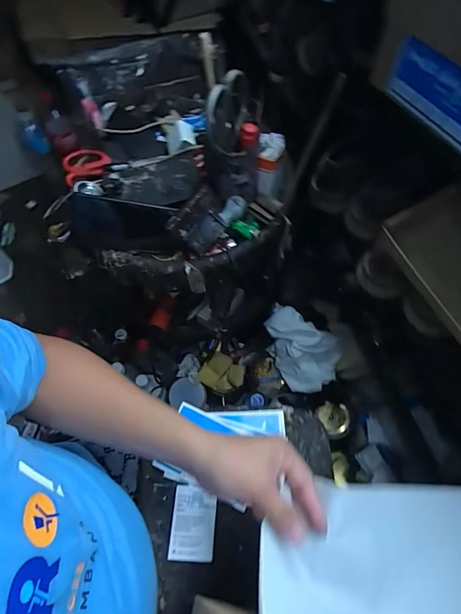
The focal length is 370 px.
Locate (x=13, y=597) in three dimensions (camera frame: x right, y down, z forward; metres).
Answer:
(-0.121, 0.163, 0.204)

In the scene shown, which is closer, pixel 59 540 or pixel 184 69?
pixel 59 540

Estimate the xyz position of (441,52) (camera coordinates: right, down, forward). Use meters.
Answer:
(0.220, -0.264, 0.380)

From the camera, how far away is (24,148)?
3.986 feet

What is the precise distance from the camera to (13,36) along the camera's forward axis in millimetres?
1059

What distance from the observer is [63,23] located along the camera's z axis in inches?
38.79

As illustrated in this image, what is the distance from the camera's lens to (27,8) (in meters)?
1.020

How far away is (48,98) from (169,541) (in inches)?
49.26

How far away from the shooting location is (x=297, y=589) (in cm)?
33.0

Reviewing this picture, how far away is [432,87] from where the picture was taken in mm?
407

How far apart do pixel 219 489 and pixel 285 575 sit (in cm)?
9.3

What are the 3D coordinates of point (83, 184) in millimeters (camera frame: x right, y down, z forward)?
(-252, -210, 626)

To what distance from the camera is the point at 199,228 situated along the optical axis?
1.898ft

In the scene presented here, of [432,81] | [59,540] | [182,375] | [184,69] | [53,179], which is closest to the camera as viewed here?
[59,540]

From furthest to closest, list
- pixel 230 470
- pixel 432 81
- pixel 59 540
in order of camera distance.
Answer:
pixel 432 81, pixel 230 470, pixel 59 540

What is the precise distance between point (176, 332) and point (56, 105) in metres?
0.868

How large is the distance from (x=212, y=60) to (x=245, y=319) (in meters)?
0.535

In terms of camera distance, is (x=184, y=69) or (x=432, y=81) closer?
(x=432, y=81)

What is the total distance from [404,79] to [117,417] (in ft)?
1.665

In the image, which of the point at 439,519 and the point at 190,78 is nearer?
the point at 439,519

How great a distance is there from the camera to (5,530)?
212mm

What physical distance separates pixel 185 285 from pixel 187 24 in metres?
0.972

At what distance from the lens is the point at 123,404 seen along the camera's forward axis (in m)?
0.386
